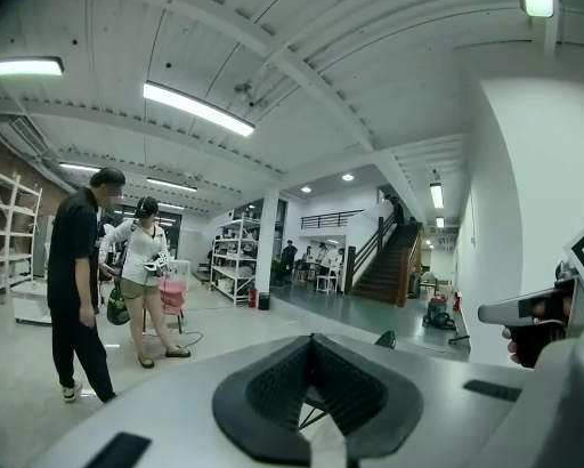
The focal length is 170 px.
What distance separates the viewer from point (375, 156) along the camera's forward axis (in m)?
2.162

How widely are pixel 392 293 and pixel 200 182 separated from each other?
5541mm

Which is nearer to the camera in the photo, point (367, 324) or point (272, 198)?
point (367, 324)

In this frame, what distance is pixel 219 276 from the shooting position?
4516 millimetres

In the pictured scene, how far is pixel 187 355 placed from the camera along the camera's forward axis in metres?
1.431

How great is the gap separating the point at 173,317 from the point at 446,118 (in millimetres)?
4584

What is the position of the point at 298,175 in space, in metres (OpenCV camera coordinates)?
(0.109, -1.120, 3.228)

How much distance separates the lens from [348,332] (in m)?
2.032

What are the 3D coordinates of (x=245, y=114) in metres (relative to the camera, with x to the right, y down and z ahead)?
(-0.609, -1.531, 2.000)

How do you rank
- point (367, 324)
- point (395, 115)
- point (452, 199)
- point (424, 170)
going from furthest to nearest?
point (452, 199), point (424, 170), point (367, 324), point (395, 115)

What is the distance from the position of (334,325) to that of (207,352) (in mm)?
1705

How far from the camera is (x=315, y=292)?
165.76 inches

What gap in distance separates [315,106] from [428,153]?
180.8 cm

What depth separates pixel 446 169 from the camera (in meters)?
2.237

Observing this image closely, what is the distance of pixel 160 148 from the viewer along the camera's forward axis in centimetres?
278.3

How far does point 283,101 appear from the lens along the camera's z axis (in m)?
1.749

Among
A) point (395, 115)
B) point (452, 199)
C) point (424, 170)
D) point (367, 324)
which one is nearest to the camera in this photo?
point (395, 115)

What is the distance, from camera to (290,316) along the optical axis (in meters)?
2.928

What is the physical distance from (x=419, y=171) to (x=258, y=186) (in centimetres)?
362.7

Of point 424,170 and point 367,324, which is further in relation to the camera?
point 424,170

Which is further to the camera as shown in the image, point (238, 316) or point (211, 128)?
point (238, 316)

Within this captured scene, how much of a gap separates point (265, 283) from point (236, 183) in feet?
8.529

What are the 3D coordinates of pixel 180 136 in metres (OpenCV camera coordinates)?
(-1.733, -1.532, 2.319)
